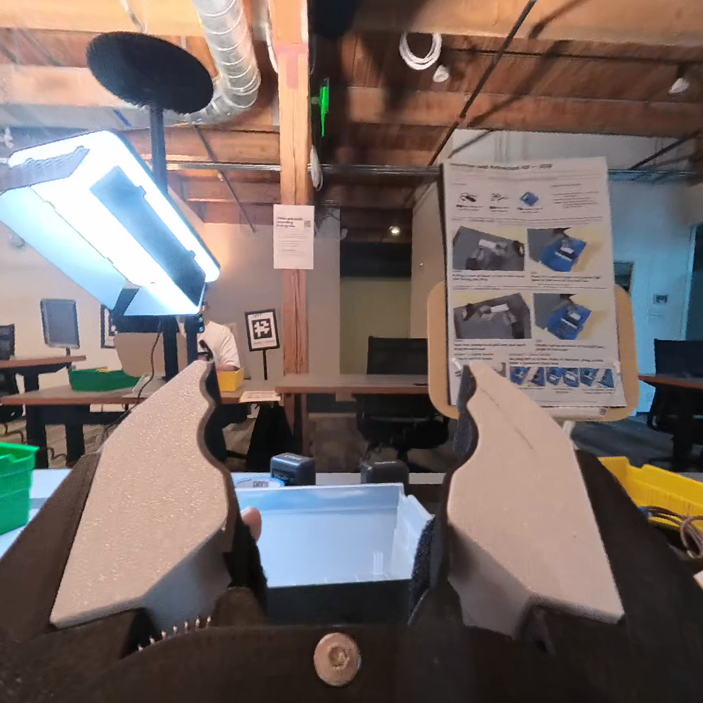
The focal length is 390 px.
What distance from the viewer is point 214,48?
97.24 inches

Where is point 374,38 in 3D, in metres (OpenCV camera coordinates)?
(0.187, -2.552, 3.549)

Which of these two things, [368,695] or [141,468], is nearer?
[368,695]

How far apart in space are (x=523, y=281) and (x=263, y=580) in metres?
0.593

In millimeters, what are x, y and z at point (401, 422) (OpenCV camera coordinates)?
(273, 408, 2127)

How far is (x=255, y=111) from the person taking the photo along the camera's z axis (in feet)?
13.295

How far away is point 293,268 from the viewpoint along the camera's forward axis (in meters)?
2.870

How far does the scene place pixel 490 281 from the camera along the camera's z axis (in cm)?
67.2

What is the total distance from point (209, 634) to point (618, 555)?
2.57 inches

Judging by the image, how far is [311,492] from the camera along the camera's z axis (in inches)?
18.10

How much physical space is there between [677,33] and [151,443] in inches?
174.81

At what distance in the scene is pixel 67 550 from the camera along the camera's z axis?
62 millimetres

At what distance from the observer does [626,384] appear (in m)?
0.640

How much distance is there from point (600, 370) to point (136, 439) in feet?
2.341

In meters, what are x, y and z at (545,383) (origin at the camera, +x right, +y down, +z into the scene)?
(0.307, 0.057, 0.631)

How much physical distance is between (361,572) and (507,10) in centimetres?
379.7

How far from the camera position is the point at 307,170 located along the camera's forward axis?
2879 mm

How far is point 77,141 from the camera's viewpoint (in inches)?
21.41

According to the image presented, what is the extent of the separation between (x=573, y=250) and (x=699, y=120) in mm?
5529
